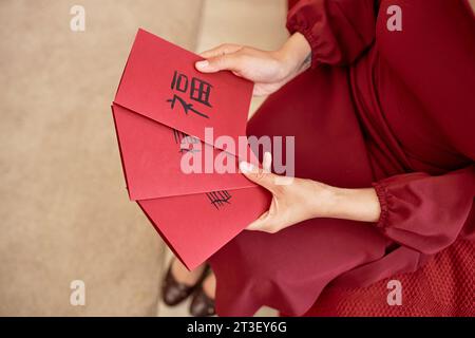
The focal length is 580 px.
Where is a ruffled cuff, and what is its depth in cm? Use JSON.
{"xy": [306, 34], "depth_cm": 68.6}
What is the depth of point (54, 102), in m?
0.886
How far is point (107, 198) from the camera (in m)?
0.860
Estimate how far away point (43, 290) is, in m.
0.802
